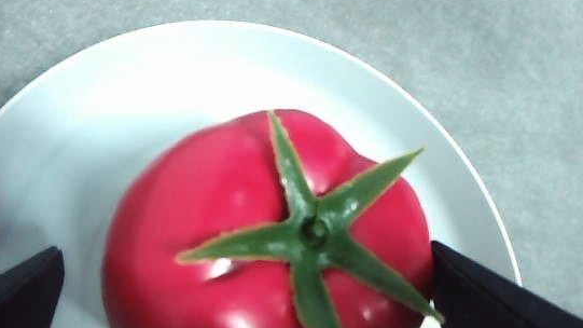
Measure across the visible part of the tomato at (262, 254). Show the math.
Physical span: about 7.0 cm
Opposite edges: (105, 254), (430, 254)
Apparent span = 430 - 105 = 325 px
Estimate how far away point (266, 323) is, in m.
0.09
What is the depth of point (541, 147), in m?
0.23
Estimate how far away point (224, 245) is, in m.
0.09
